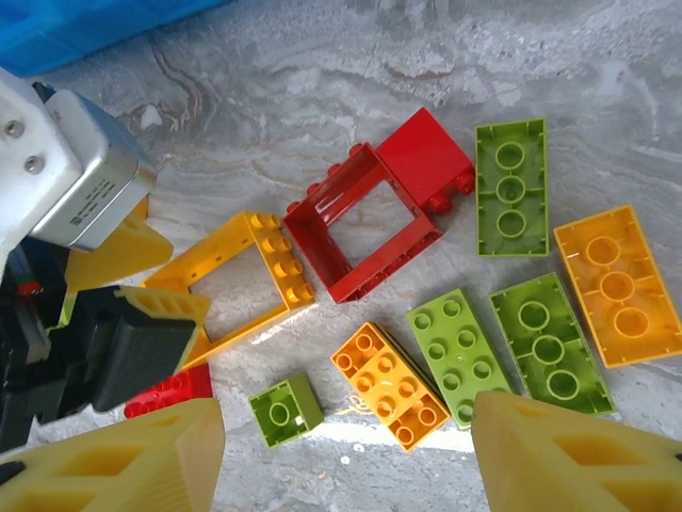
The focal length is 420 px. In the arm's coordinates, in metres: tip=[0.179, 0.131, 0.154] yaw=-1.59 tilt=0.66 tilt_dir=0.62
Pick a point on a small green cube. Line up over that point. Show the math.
Small green cube: at (286, 409)
Spot straight below the gripper: (450, 343)
Error right in the picture: about -0.094 m
Error up in the picture: about -0.041 m
Picture right, in the arm's axes = (cos(yaw), sin(yaw)) = (cos(-1.59), sin(-1.59)) = (-0.019, -1.000)
Picture up, in the arm's axes = (-sin(yaw), cos(yaw)) = (1.000, -0.019)
Move = error right * picture right + error up * picture up = -0.094 * (-0.019, -1.000) + (-0.041) * (1.000, -0.019) = (-0.039, 0.095) m
New position = tip + move = (0.179, 0.131) + (-0.039, 0.095) = (0.140, 0.226) m
Length of the move = sqrt((-0.039)^2 + 0.095^2) = 0.103 m
Lined up before moving (within 0.02 m)? 0.103 >= 0.02, so no
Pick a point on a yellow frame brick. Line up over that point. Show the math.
Yellow frame brick: at (279, 261)
Spot straight below the gripper: (450, 343)
Error right in the picture: about -0.094 m
Error up in the picture: about 0.044 m
Picture right, in the arm's axes = (cos(yaw), sin(yaw)) = (cos(-1.59), sin(-1.59)) = (-0.019, -1.000)
Picture up, in the arm's axes = (-sin(yaw), cos(yaw)) = (1.000, -0.019)
Move = error right * picture right + error up * picture up = -0.094 * (-0.019, -1.000) + 0.044 * (1.000, -0.019) = (0.046, 0.093) m
New position = tip + move = (0.179, 0.131) + (0.046, 0.093) = (0.225, 0.224) m
Length of the move = sqrt(0.046^2 + 0.093^2) = 0.104 m
Lined up before moving (within 0.02 m)? 0.104 >= 0.02, so no
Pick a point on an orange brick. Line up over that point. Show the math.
Orange brick: at (618, 283)
Spot straight below the gripper: (450, 343)
Error right in the picture: about 0.071 m
Error up in the picture: about 0.027 m
Picture right, in the arm's axes = (cos(yaw), sin(yaw)) = (cos(-1.59), sin(-1.59)) = (-0.019, -1.000)
Picture up, in the arm's axes = (-sin(yaw), cos(yaw)) = (1.000, -0.019)
Move = error right * picture right + error up * picture up = 0.071 * (-0.019, -1.000) + 0.027 * (1.000, -0.019) = (0.026, -0.072) m
New position = tip + move = (0.179, 0.131) + (0.026, -0.072) = (0.205, 0.059) m
Length of the move = sqrt(0.026^2 + (-0.072)^2) = 0.077 m
Lined up before moving (within 0.02 m)? 0.077 >= 0.02, so no
